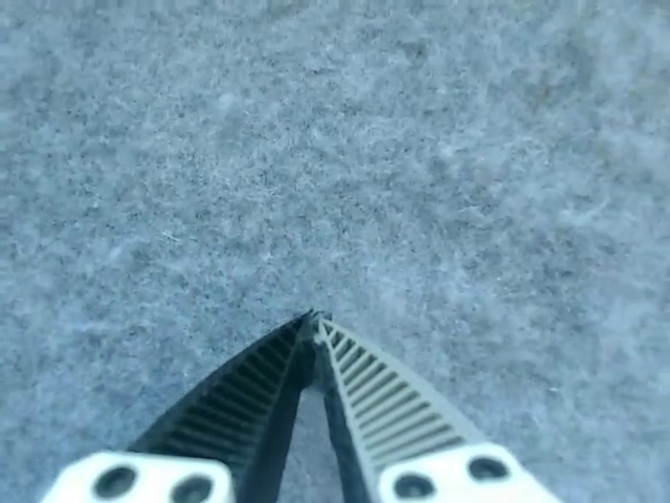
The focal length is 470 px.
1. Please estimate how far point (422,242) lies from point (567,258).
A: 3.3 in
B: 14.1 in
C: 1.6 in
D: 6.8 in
C
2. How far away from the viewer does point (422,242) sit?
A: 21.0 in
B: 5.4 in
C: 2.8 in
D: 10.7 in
B
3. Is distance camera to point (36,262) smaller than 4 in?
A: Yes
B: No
B
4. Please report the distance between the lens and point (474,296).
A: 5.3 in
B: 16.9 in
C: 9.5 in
A
